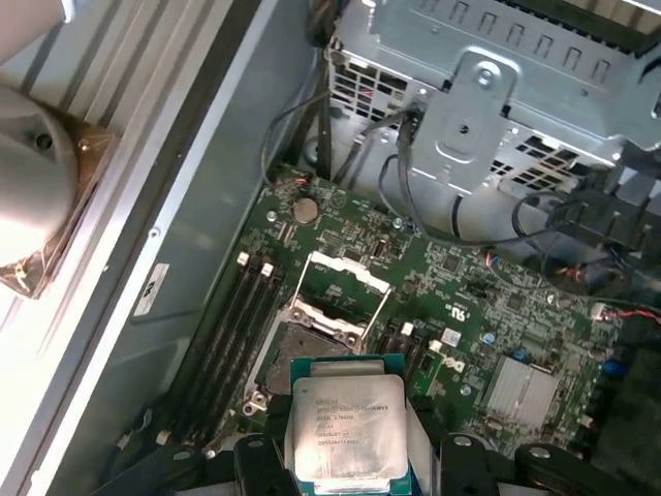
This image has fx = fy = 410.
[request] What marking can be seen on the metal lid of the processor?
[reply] It has several lines of small printed or etched text.
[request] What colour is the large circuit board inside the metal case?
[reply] Green
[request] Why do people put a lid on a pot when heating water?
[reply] A lid keeps the heat in, so the water boils faster.
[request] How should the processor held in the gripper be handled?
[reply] Hold it gently by its edges and avoid touching the contacts underneath.
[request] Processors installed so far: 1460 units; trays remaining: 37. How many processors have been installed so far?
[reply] 1460 processors have been installed so far.
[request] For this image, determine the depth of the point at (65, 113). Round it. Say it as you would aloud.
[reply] Thirty-five centimetres
